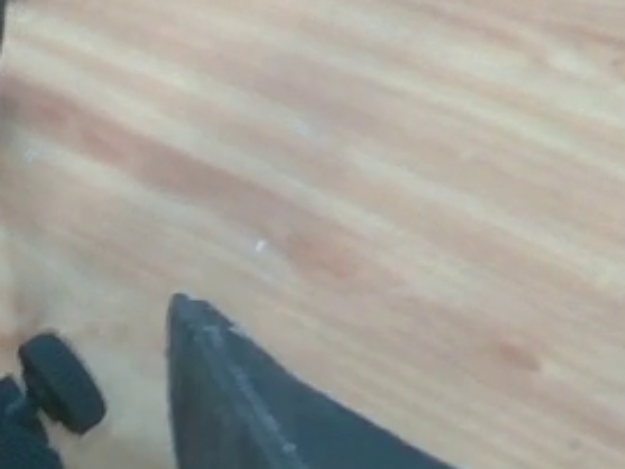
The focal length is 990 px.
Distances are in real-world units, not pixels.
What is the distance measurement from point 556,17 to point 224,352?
219 millimetres

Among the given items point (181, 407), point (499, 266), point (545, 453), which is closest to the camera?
point (181, 407)

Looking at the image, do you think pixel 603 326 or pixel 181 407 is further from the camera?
pixel 603 326

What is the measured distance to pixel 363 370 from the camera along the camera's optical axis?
0.776 feet

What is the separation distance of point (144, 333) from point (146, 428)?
2.4cm

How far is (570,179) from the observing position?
0.896 feet

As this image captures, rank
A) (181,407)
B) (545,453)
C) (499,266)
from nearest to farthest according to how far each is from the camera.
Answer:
(181,407)
(545,453)
(499,266)

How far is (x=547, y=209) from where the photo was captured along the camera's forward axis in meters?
0.27

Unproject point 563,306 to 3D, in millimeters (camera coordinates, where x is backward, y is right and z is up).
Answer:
(-251, 55, -16)

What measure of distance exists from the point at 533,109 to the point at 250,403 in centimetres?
20.2

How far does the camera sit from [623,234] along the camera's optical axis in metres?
0.26

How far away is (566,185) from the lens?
0.891 ft

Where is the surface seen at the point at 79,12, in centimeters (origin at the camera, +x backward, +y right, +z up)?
(-30.1, -7.1, 6.9)

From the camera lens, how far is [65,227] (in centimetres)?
25.3

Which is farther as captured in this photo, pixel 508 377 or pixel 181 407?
pixel 508 377

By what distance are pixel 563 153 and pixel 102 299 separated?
0.12 metres

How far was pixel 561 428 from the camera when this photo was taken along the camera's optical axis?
9.18 inches

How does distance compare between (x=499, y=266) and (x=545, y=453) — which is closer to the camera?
(x=545, y=453)

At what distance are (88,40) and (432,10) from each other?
10.1cm

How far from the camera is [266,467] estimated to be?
8.7 centimetres

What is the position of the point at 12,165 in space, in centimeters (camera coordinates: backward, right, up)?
(-26.4, -8.2, 1.9)

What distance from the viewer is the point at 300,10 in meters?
0.30
